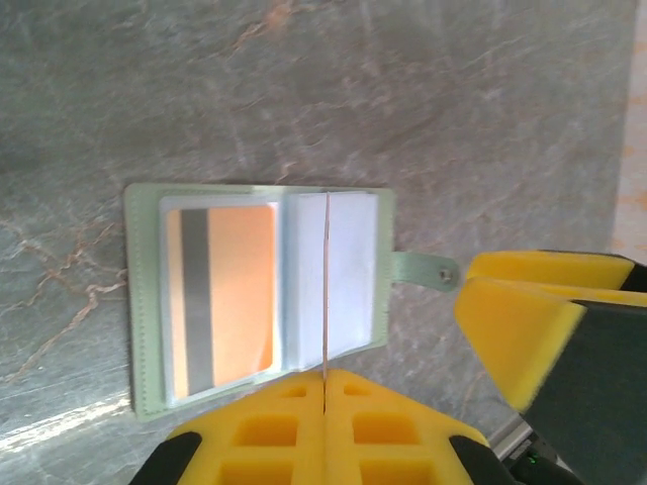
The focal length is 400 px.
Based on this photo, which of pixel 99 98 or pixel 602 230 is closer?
pixel 99 98

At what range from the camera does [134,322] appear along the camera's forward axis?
0.17 metres

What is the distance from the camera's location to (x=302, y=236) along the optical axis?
210 mm

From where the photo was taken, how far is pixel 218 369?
190 millimetres

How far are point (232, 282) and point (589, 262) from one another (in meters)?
0.15

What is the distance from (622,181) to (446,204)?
1.451 ft

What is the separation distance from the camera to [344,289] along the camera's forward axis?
0.769 ft

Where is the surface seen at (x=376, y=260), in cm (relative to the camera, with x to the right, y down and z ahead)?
(3.6, 1.0, 25.0)

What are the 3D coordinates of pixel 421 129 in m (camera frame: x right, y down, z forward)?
(0.070, -0.078, 0.271)

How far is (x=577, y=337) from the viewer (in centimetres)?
10.3

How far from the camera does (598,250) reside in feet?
1.77

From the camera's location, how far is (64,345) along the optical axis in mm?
154

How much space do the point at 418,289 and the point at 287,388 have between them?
0.747ft

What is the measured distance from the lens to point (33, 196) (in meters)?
0.14

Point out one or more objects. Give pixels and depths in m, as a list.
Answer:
- orange card (238,293): 0.192 m
- card holder (145,304): 0.170 m

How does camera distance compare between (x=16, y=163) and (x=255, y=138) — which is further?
(x=255, y=138)

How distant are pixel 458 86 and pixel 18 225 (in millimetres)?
280

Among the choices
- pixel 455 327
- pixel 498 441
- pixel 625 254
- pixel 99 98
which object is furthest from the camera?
pixel 625 254
